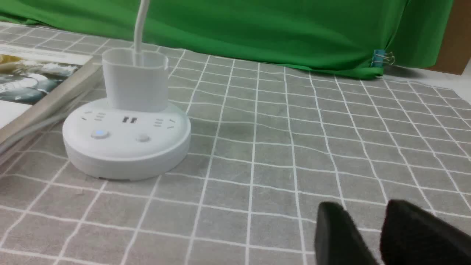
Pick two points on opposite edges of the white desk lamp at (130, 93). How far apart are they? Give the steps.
Actual span ≈ 11.4 cm
Edge pixels: (69, 114), (167, 81)
Span in pixels = √((167 - 69)² + (114 - 81)²) = 103 px
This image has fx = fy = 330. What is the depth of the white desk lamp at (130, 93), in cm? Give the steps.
Distance = focal length × actual span / span in pixels = 330 × 11.4 / 103 = 36.5 cm
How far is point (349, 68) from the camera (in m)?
0.670
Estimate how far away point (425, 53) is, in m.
0.685
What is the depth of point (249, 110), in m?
0.501
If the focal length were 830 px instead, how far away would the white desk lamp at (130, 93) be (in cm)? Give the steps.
Distance = focal length × actual span / span in pixels = 830 × 11.4 / 103 = 91.9 cm
